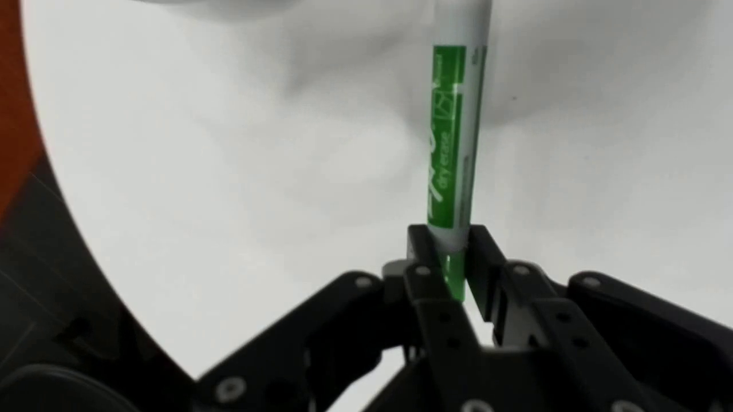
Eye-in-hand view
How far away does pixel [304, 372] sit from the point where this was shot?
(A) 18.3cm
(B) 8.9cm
(B)
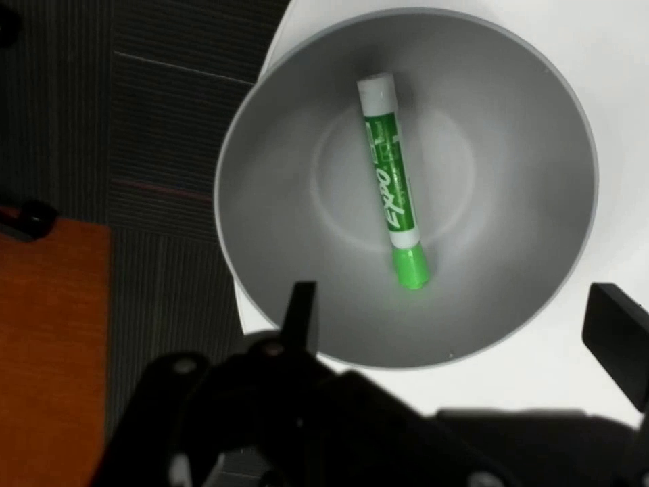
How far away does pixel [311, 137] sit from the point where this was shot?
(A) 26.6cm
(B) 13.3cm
(A)
